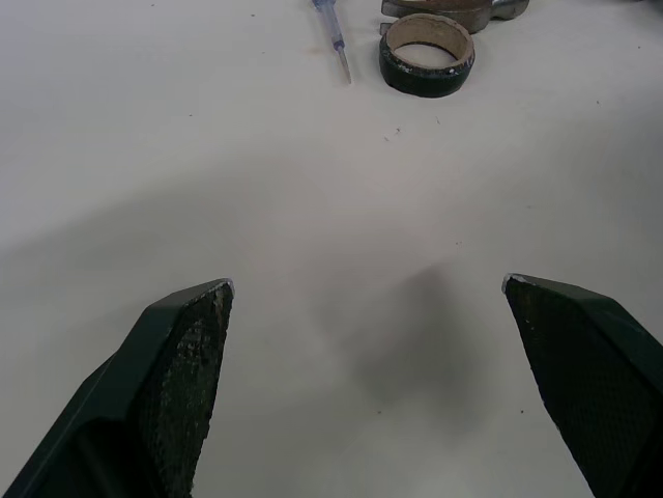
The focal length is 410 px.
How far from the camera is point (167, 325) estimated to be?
0.07 metres

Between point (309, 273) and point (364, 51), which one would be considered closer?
point (309, 273)

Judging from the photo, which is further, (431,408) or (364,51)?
(364,51)

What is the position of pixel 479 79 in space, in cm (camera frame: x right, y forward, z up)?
(6.5, 18.3, 7.6)

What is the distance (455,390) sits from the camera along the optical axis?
0.12m

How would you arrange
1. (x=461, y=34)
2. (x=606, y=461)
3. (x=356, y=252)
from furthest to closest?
(x=461, y=34), (x=356, y=252), (x=606, y=461)

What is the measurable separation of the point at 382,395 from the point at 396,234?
0.179 feet

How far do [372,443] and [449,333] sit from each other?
40 mm

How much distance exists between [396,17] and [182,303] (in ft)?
0.60

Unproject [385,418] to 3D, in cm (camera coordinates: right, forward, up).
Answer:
(1.5, 11.6, -4.8)

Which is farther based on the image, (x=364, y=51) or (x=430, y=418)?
(x=364, y=51)

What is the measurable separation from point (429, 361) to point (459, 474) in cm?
3.1

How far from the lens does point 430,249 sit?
0.14m

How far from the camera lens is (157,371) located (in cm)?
6.2

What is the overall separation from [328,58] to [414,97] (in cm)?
4.6

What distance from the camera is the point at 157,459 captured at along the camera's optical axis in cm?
6.0

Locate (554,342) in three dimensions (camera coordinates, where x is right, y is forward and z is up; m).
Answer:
(0.045, 0.082, -0.019)

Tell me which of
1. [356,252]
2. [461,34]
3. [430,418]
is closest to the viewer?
[430,418]

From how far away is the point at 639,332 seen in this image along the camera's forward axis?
6.6cm

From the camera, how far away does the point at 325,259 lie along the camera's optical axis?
0.14 metres

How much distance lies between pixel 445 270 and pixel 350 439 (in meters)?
0.06

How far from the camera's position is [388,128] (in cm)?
17.0

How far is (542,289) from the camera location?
0.285ft
